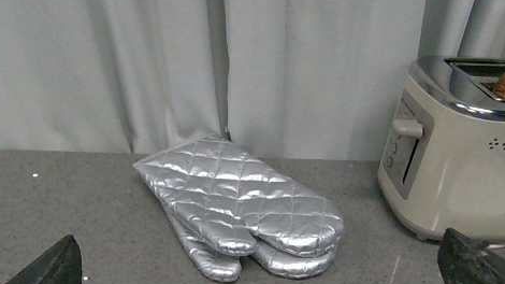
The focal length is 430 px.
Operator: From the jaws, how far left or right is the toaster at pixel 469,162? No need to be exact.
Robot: 26 centimetres right
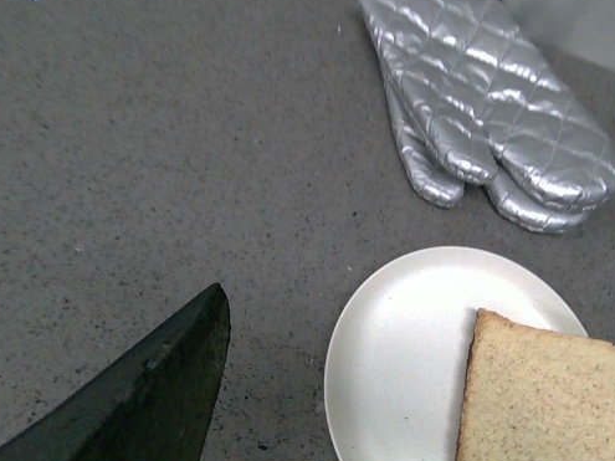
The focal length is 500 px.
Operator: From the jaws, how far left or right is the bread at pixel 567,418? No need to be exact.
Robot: 11 centimetres right
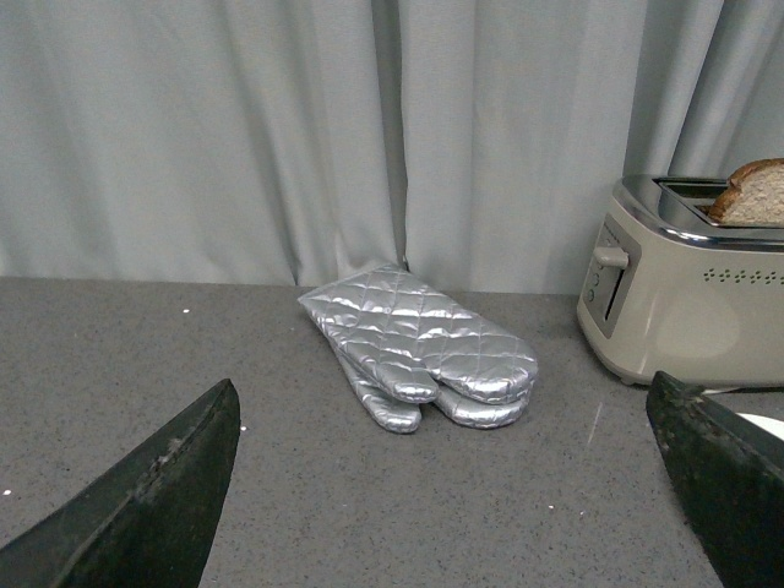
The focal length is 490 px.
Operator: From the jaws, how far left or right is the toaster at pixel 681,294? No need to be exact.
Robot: 26 centimetres right
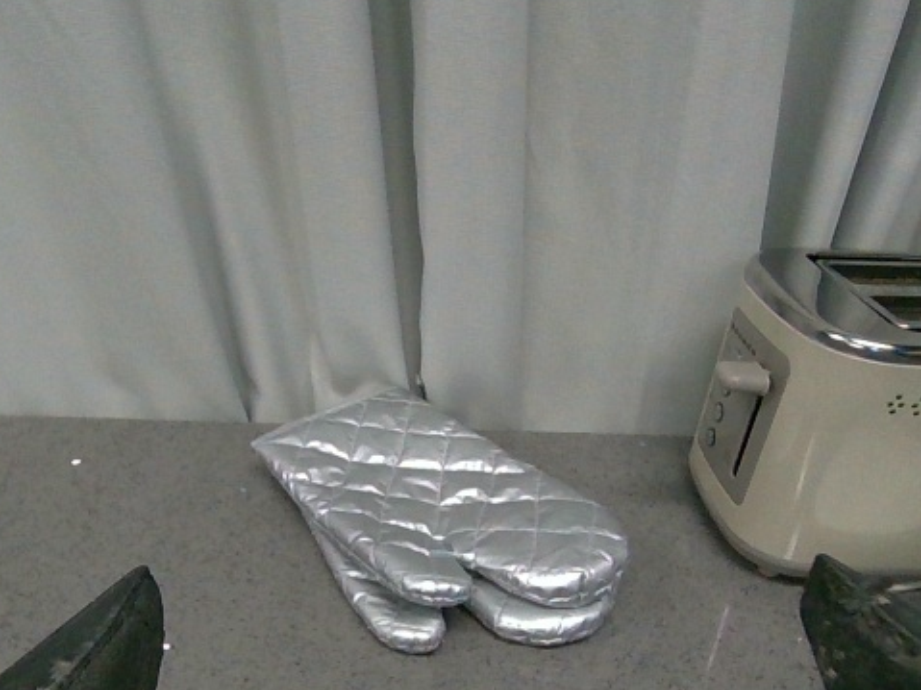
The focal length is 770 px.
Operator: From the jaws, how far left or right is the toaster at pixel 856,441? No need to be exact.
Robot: 26 centimetres right
